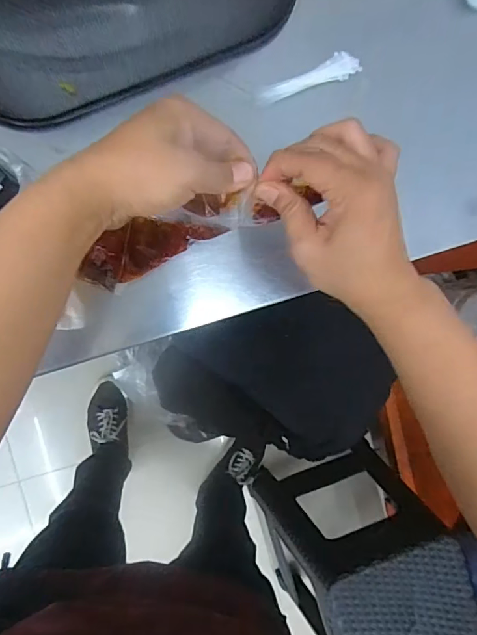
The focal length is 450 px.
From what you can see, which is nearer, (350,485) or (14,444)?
(14,444)

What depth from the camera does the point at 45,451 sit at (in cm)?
124.2

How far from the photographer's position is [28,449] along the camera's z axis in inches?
47.70

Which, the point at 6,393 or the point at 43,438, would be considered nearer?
the point at 6,393

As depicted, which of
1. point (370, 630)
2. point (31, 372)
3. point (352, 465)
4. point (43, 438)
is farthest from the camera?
point (43, 438)

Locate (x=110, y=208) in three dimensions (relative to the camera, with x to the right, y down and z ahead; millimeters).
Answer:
(-82, -70, 288)

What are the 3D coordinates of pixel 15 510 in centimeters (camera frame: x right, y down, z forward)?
(-59.4, 51.5, 119.2)

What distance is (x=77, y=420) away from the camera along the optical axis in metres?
1.29

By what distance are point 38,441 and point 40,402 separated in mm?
109

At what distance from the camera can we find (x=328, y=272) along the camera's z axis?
30.9cm

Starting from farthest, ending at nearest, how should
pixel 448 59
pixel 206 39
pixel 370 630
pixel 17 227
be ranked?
pixel 370 630 → pixel 448 59 → pixel 206 39 → pixel 17 227

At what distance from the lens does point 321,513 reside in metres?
1.34

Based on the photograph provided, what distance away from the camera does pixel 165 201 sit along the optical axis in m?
0.29

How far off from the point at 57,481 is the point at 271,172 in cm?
122.9

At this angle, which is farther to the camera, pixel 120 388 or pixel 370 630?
pixel 120 388

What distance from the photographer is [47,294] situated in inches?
10.67

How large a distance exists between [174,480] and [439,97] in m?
1.06

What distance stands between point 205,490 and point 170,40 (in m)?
1.08

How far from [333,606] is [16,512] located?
2.768 feet

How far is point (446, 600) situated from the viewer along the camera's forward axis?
0.81m

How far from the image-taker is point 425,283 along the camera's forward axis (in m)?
0.32

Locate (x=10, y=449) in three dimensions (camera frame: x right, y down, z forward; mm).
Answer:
(-599, 346, 1173)

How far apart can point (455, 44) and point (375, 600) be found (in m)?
0.89
